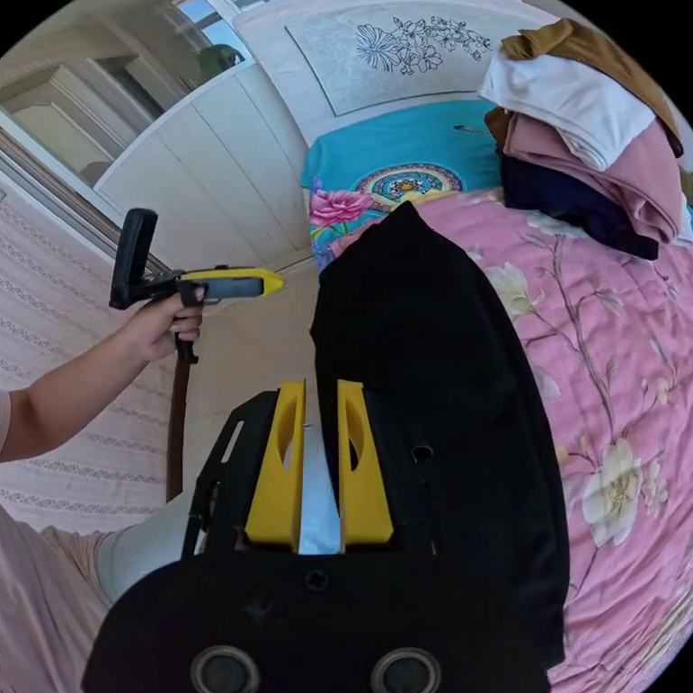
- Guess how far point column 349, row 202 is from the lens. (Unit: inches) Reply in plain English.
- I'd estimate 18.1 inches.
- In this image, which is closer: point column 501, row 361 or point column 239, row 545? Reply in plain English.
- Point column 239, row 545 is in front.
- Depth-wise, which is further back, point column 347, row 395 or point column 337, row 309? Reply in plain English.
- It's point column 337, row 309.
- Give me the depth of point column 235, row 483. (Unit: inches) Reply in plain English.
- 2.4 inches.
